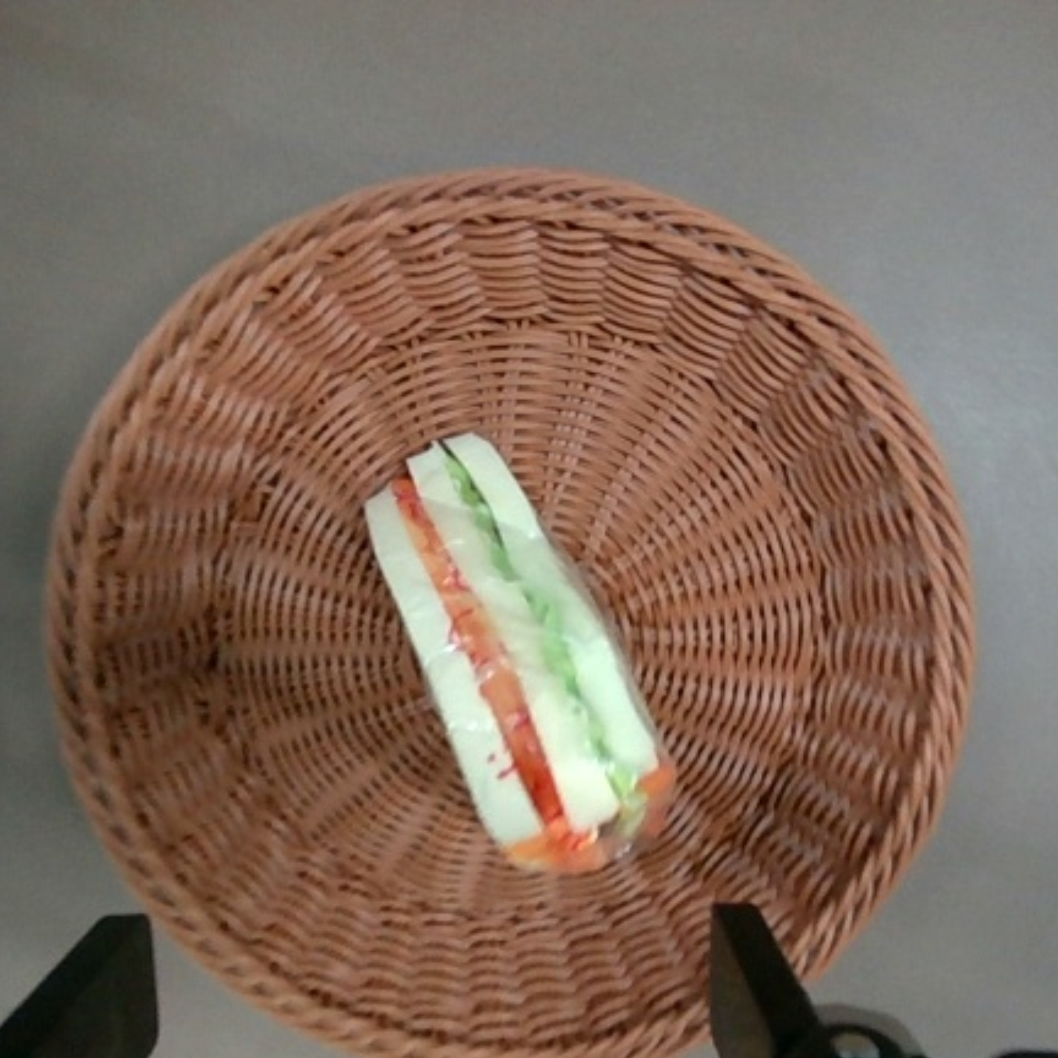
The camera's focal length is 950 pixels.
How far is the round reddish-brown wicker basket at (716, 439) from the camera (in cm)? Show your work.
True span ≈ 28.9 cm
Opposite edges: (50, 626), (971, 626)
Span in pixels = 971 - 50 = 921 px
Distance = focal length × true span / span in pixels = 950 × 28.9 / 921 = 29.8 cm
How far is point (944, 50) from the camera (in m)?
0.32
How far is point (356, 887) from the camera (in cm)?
35.3
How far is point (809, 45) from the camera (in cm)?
31.9
